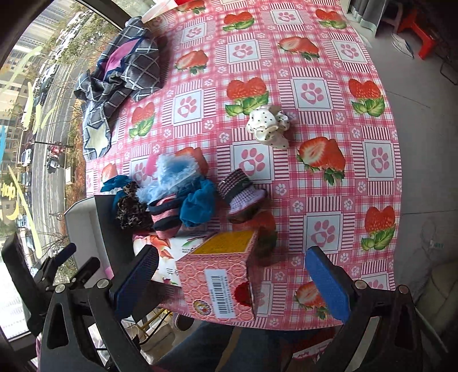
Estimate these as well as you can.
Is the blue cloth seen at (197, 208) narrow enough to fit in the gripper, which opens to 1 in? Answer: no
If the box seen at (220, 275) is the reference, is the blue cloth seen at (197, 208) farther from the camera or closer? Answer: farther
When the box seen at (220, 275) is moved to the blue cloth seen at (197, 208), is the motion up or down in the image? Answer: up
